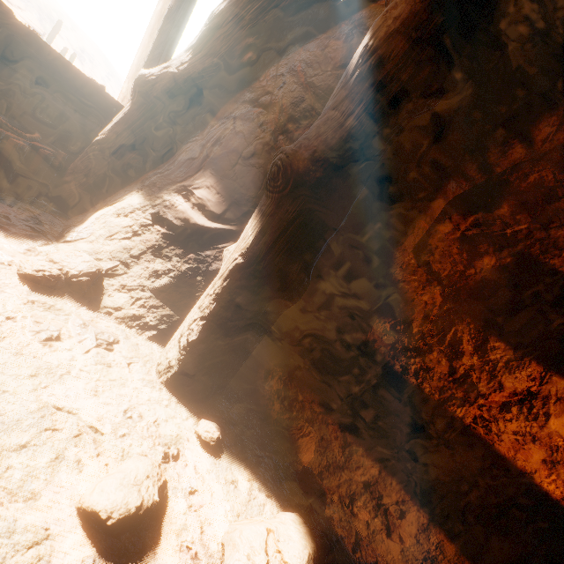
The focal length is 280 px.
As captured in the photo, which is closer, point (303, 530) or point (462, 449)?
point (303, 530)

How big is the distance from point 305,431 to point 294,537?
0.70 meters

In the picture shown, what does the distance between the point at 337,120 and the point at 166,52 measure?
97.8 inches

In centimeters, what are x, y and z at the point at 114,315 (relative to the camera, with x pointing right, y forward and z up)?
(-98, 165, -20)

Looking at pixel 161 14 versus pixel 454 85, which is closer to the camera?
pixel 454 85

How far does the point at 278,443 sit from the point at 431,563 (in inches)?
37.6

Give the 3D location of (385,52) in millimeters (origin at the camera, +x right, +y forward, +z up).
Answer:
(459, 1251, 1018)

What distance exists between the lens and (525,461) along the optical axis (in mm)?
1349

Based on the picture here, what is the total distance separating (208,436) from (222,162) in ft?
5.50

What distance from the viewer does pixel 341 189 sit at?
137 cm

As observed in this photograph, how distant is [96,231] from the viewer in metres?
1.95

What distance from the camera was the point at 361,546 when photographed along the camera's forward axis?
1429mm

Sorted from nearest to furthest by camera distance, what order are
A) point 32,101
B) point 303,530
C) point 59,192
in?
point 303,530
point 32,101
point 59,192

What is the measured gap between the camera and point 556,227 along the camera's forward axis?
1.36 m

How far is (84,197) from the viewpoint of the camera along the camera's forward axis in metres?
2.46

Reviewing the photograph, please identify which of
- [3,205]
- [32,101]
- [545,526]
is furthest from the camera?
[32,101]

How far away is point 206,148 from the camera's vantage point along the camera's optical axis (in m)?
2.06

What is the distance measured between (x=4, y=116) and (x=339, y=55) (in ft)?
7.94

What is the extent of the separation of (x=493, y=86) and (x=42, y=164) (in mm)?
3055

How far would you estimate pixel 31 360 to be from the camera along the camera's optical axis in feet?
3.67

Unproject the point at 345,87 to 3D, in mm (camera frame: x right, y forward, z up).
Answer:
(299, 1320, 910)

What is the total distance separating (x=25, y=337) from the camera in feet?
3.86

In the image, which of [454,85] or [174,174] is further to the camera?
[174,174]
